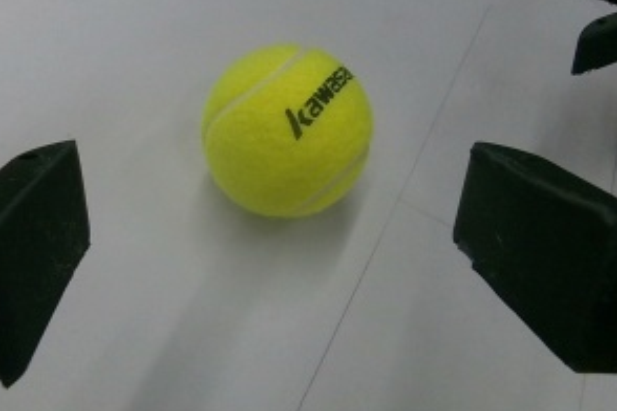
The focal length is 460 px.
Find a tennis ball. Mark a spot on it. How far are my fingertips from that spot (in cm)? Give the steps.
Where the fingertips would meet: pixel (263, 186), depth: about 10.8 cm
Tennis ball: pixel (288, 118), depth: about 14.8 cm
Ahead = object depth - fingertip depth = 14.8 - 10.8 = 4.0 cm
Right of the fingertips: about 1.0 cm
Down from the fingertips: about -2.4 cm
Distance = sqrt(ahead^2 + right^2 + down^2) = sqrt(4.0^2 + 1.0^2 + (-2.4)^2) = 4.8 cm
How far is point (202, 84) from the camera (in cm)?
23.4
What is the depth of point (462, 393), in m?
0.17
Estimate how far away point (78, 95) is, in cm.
22.1
